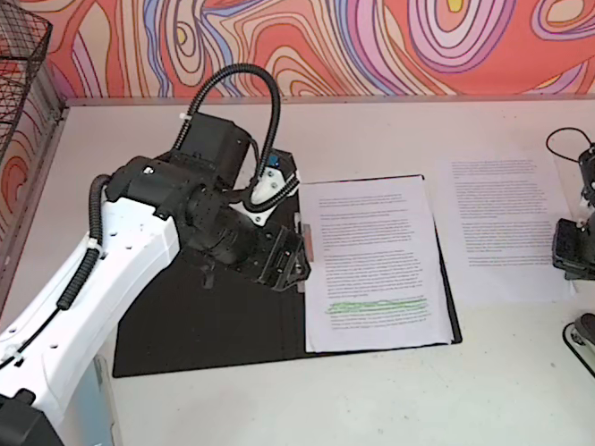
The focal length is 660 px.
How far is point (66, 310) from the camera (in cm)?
46.7
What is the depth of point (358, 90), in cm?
127.8
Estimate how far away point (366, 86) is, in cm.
126.5
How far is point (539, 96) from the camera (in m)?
1.287
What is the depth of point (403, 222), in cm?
106.4
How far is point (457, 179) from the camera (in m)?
1.116
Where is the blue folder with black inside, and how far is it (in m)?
(377, 275), 0.996 m
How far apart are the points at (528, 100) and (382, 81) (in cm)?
29.2
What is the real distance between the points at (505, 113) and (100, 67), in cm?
75.8
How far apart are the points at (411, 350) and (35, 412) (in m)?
0.591
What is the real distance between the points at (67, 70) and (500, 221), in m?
0.827
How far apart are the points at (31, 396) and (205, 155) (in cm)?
27.4
